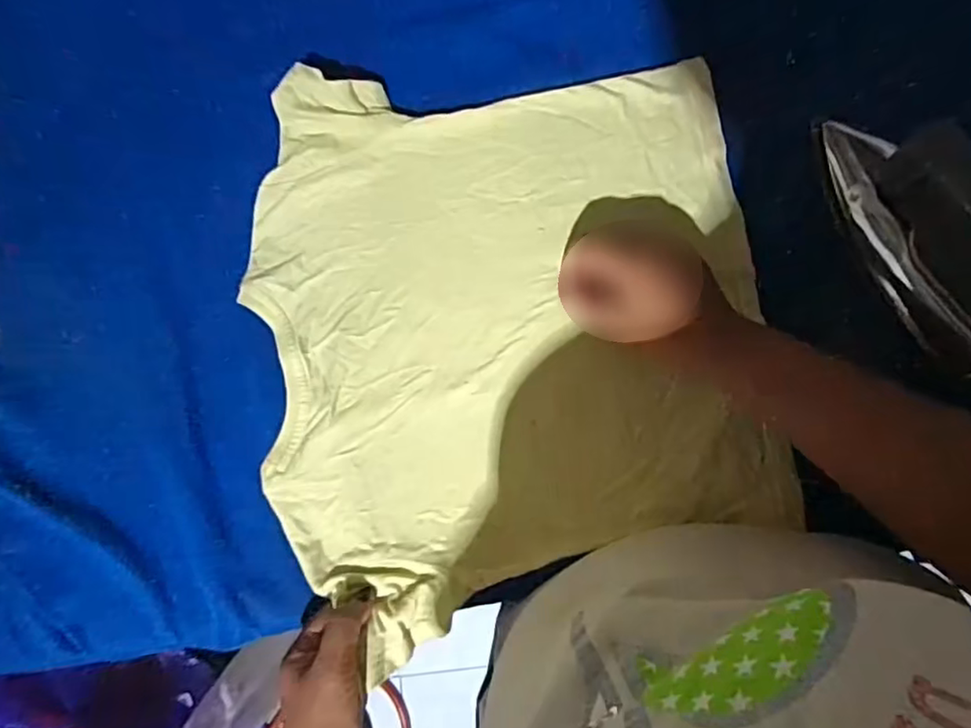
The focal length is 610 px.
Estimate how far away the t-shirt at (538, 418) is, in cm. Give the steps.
Edge pixels: (367, 79), (371, 686)
Real span ≈ 42.5 cm
Apparent span = √((371 − 367)² + (686 − 79)²) = 607 px
Distance from the camera = focal length × real span / apparent span = 610 × 42.5 / 607 = 42.7 cm
